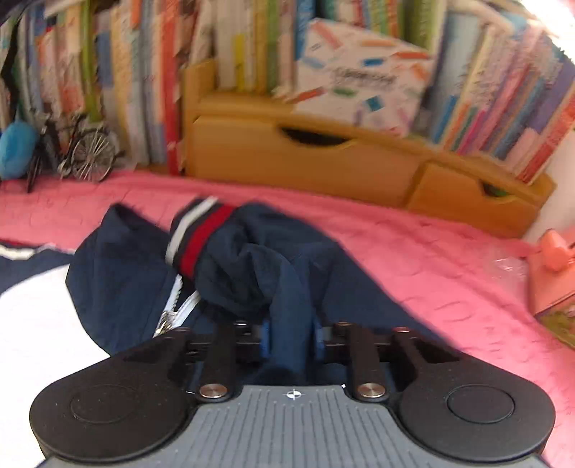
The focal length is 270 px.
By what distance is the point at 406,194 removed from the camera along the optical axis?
0.27 meters

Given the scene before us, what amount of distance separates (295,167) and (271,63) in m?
0.12

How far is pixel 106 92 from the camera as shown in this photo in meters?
0.21

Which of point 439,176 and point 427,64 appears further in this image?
point 439,176

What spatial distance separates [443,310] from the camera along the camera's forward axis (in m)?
0.21

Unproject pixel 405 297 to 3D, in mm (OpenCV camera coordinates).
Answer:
(94, 42, 211)

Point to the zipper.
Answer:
(166, 321)

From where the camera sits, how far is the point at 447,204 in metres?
0.27

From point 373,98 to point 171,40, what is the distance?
197 mm

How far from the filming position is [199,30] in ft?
0.64

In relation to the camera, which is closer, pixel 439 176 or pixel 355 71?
pixel 355 71

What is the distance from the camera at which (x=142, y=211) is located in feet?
0.73

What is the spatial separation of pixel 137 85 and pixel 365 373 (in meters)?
0.31

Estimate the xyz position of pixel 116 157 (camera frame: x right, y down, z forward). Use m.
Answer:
(-0.211, -0.108, 0.257)

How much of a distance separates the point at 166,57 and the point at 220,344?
0.25 metres

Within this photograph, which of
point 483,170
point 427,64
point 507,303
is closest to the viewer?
point 427,64

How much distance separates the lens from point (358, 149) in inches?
9.39

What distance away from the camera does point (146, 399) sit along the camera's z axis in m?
0.05
